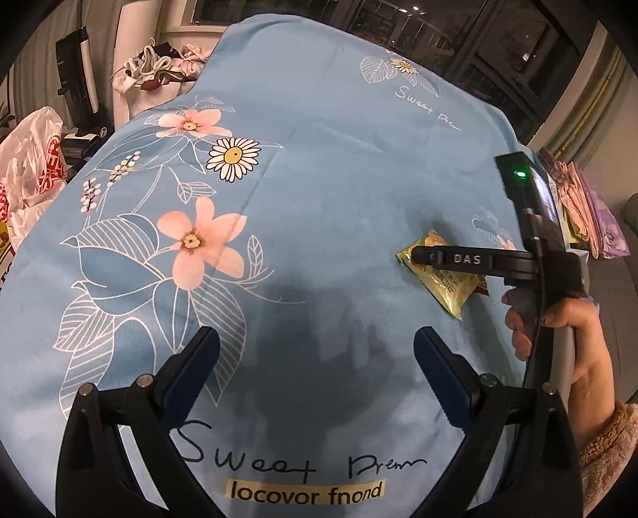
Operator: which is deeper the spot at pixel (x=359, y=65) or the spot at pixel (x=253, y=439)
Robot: The spot at pixel (x=359, y=65), by depth.
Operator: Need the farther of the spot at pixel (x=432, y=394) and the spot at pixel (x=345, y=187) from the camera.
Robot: The spot at pixel (x=345, y=187) is the more distant one.
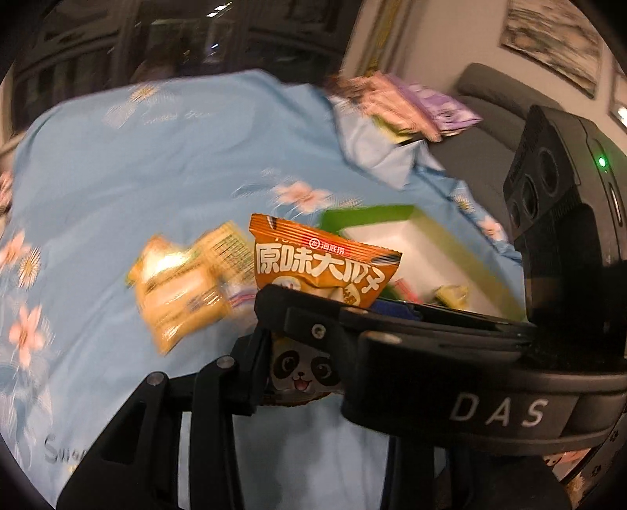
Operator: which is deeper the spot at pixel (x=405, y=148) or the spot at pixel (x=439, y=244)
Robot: The spot at pixel (x=405, y=148), by depth.
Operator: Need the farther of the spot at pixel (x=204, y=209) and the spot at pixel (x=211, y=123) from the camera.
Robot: The spot at pixel (x=211, y=123) is the more distant one.
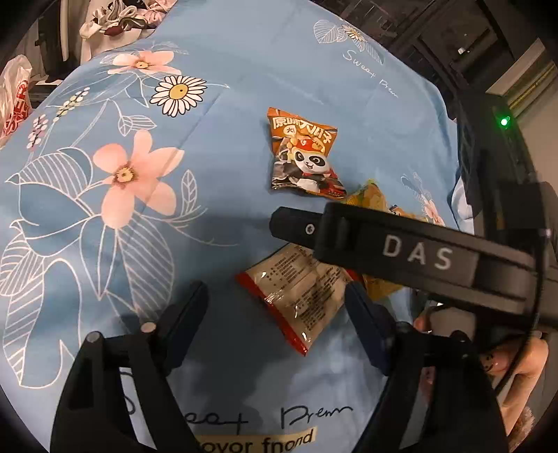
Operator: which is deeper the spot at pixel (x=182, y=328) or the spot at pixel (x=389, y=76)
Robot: The spot at pixel (x=389, y=76), by depth.
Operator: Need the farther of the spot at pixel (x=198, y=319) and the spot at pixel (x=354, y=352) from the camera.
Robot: The spot at pixel (x=354, y=352) is the more distant one.
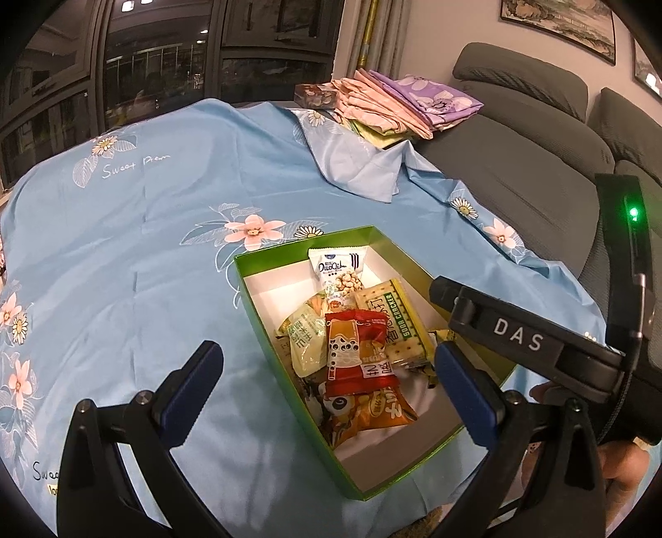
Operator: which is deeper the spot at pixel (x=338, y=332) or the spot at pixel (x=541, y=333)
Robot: The spot at pixel (x=338, y=332), by depth.
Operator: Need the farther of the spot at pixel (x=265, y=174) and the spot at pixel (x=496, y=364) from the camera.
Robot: The spot at pixel (x=265, y=174) is the more distant one.
